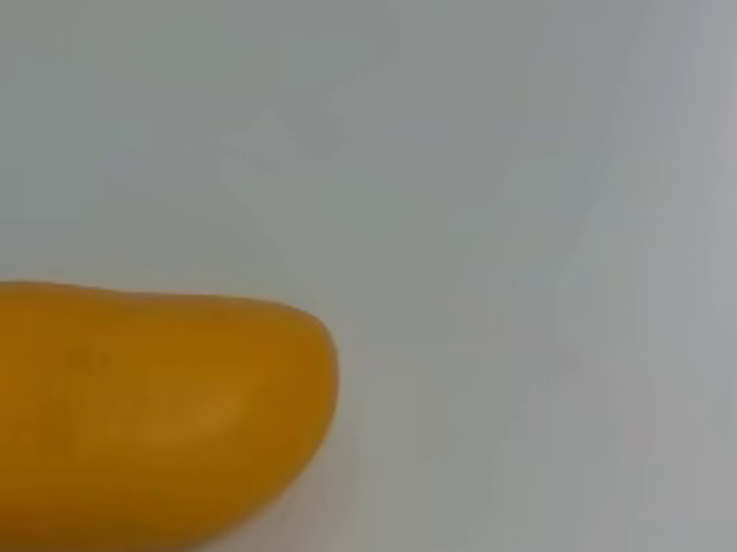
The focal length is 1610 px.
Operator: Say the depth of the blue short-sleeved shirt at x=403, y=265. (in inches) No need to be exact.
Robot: The camera can't see the blue short-sleeved shirt from here.
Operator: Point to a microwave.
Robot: I don't see any microwave in this image.
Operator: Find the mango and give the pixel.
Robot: x=71, y=422
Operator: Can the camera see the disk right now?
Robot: nope
